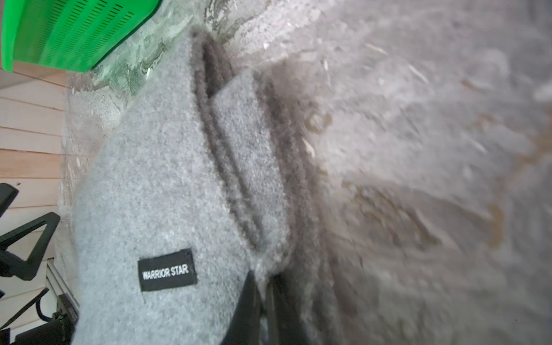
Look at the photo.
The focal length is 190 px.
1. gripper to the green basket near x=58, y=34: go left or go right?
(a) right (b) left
(b)
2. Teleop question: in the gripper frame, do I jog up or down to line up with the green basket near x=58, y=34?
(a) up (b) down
(a)
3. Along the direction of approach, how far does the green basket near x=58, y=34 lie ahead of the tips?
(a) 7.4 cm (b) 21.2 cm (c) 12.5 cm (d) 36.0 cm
(b)
